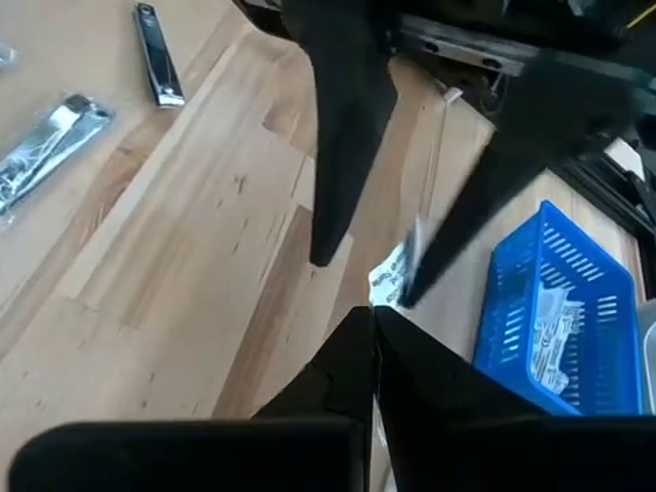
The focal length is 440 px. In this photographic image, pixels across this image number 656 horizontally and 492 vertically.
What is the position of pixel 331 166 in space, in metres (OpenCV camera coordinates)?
(0.001, -0.025, 0.138)

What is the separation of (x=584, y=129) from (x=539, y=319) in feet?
0.768

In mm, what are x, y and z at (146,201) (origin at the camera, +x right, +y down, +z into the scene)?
(-95, -23, 233)

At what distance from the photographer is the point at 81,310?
198 mm

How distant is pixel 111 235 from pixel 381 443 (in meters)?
0.182

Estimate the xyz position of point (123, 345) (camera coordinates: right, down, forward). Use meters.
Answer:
(-0.093, 0.045, 0.202)

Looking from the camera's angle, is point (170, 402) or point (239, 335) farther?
point (239, 335)

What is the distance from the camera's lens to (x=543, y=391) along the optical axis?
0.817ft

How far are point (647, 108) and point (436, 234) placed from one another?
0.208ft

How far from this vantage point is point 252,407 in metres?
0.221

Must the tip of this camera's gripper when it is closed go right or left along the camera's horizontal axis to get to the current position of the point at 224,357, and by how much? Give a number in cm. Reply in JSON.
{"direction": "left", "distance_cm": 6.4}

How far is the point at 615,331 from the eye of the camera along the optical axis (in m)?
0.337

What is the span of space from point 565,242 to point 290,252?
0.752 feet

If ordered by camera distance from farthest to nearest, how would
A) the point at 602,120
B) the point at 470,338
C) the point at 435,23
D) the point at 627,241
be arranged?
the point at 627,241 → the point at 470,338 → the point at 435,23 → the point at 602,120

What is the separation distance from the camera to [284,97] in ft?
1.024

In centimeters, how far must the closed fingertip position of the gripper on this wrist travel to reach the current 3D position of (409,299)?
2.8

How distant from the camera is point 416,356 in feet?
0.249

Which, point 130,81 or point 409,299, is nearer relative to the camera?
point 409,299

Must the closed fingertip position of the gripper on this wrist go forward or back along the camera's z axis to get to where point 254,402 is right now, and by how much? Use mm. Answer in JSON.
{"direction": "forward", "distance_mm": 113}

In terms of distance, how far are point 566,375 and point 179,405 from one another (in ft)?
0.963

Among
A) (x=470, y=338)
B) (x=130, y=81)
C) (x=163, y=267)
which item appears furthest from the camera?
(x=470, y=338)

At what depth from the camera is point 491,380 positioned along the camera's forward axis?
0.067 m

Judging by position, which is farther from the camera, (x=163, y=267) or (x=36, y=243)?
(x=163, y=267)

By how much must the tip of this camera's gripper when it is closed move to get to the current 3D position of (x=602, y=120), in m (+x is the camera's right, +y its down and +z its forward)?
(0.056, -0.050, 0.000)

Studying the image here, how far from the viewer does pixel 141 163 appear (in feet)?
0.785

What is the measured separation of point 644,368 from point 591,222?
20.8 cm

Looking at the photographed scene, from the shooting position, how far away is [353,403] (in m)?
0.061
